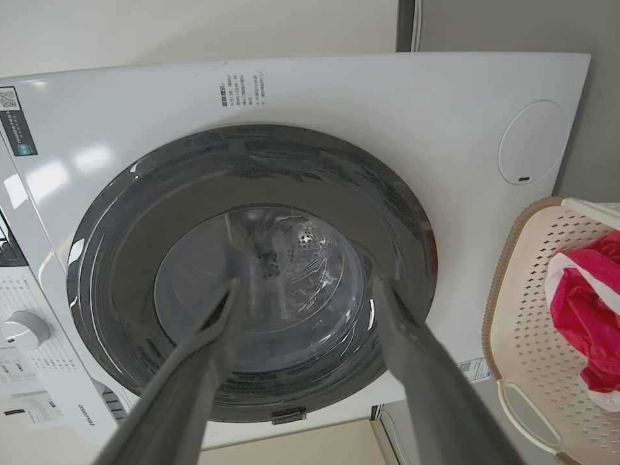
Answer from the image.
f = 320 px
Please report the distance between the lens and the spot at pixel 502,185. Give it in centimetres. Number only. 42.8
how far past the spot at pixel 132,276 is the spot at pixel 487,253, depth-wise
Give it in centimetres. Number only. 10.7
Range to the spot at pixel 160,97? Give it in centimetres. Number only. 31.1
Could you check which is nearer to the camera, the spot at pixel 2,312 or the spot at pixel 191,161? spot at pixel 191,161
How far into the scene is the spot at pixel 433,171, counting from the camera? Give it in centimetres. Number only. 40.0
